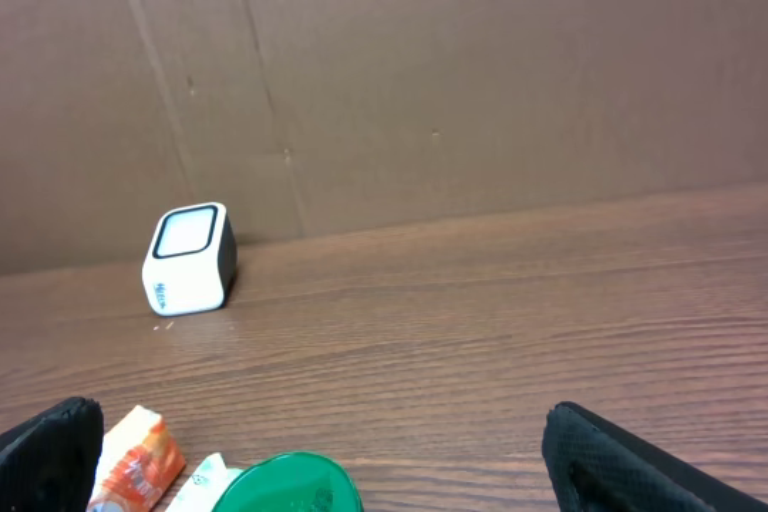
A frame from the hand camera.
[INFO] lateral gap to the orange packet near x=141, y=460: left by 117 mm
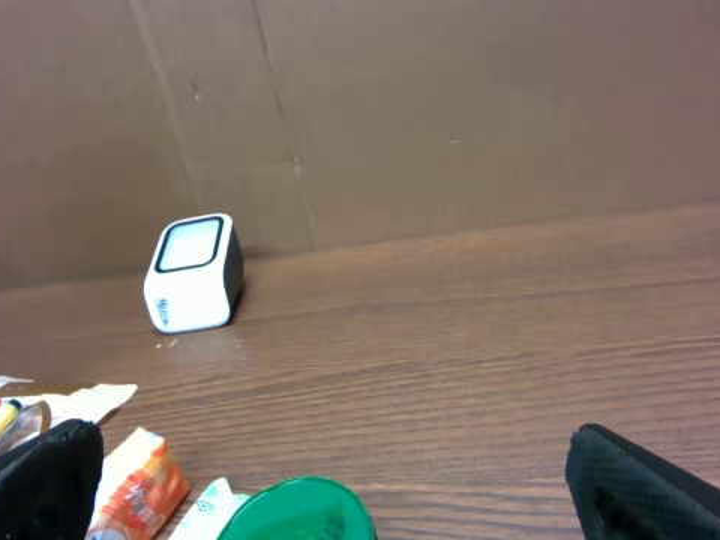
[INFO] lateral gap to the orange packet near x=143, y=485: left by 116 mm
